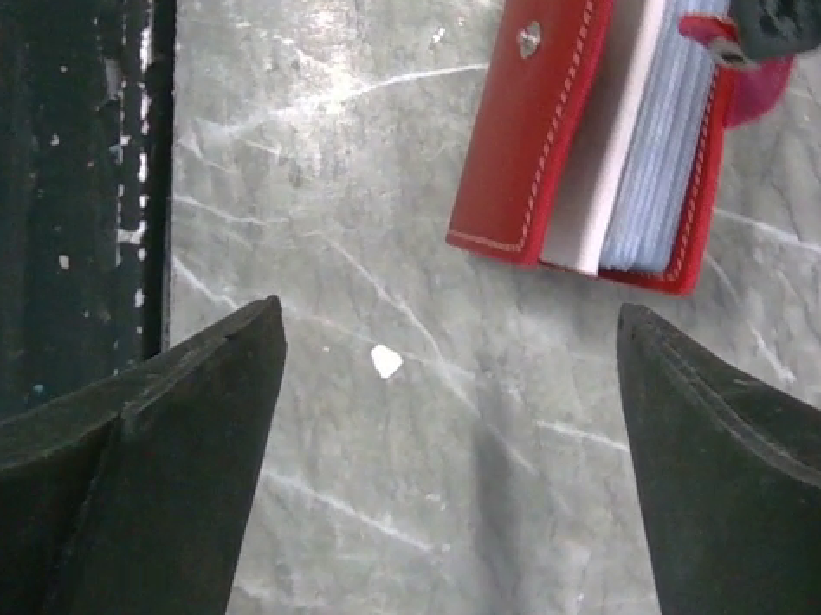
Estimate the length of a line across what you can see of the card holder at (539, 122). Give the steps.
True size ≈ 7.4 cm
Opposite edges: (500, 19), (782, 90)
Size in the image = √((782 − 500)² + (90 − 19)²) = 291 px
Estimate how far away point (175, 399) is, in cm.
9.8
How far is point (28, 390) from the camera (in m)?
0.248
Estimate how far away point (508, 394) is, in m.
0.229
